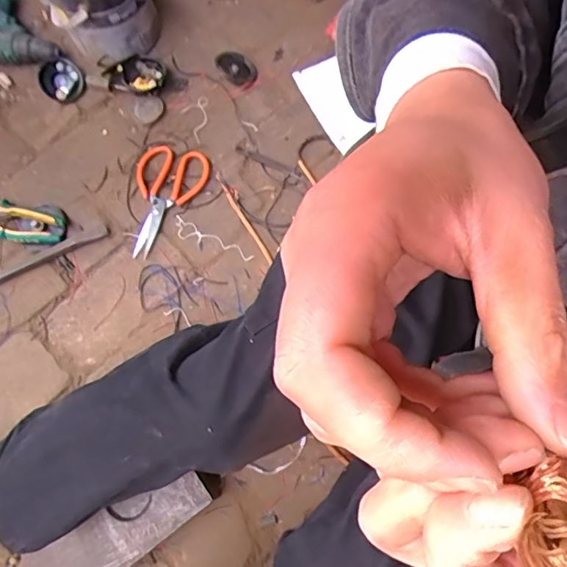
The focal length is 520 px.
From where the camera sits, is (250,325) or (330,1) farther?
(330,1)

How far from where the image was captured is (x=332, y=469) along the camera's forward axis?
0.687 m

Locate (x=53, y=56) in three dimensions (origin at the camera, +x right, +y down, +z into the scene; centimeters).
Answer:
(-34.7, -34.2, 78.4)

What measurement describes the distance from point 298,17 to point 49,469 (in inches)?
32.77

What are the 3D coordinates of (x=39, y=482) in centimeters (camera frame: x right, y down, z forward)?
(-23.8, 19.3, 50.7)

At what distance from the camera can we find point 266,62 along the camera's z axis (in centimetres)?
88.6

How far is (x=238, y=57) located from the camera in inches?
34.04

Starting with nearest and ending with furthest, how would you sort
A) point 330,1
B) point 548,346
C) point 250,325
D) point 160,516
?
point 548,346 → point 250,325 → point 160,516 → point 330,1

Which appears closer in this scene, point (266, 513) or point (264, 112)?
point (266, 513)

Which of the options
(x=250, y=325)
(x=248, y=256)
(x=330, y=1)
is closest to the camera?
(x=250, y=325)

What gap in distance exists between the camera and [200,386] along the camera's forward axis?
433 millimetres

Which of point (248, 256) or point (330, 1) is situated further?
point (330, 1)

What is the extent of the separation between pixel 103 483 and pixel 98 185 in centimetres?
47.8

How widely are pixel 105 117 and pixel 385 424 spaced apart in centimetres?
82.5

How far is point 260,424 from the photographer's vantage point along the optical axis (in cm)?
42.9

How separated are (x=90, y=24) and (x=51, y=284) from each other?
38.3 centimetres

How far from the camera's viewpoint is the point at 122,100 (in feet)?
2.688

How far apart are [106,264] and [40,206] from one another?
5.11 inches

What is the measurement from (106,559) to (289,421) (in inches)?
13.30

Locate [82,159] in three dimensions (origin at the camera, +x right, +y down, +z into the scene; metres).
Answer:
(-0.305, -0.188, 0.791)

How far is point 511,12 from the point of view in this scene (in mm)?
223

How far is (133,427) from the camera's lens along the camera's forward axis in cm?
45.3

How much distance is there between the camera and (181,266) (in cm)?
76.4
